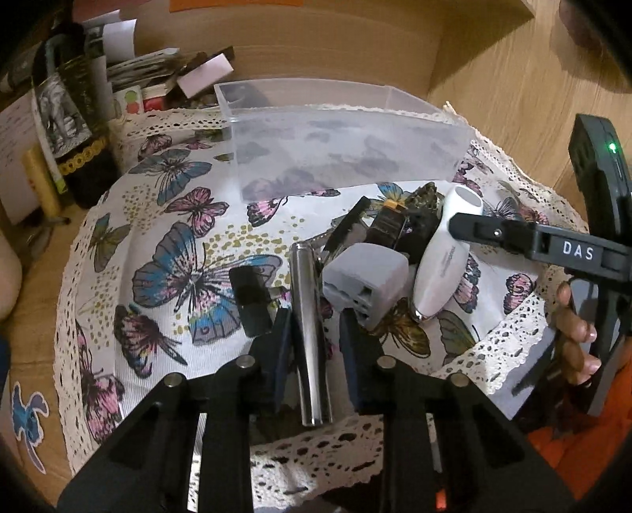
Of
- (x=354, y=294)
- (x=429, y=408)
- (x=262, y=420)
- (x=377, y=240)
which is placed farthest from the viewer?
(x=377, y=240)

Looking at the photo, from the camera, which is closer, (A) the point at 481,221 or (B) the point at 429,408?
(B) the point at 429,408

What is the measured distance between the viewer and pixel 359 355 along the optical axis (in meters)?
0.080

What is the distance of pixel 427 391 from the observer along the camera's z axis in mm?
63

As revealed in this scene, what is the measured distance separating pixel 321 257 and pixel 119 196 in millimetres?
201

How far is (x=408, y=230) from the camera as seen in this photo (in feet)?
0.554

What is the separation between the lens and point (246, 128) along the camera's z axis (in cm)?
13.2

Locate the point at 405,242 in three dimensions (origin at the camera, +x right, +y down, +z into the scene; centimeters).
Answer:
(6.3, -0.9, 16.2)

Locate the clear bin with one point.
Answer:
(340, 142)

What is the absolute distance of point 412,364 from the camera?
0.114m

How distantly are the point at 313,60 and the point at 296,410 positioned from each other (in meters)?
0.460

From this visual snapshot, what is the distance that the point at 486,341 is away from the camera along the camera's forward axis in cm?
12.3

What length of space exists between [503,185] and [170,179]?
409 mm

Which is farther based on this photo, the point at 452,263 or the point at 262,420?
the point at 452,263

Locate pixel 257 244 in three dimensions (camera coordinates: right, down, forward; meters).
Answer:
(-0.039, -0.007, 0.158)

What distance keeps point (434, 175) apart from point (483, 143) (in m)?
0.231

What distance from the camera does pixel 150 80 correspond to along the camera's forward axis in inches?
6.72

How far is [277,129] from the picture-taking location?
14.1cm
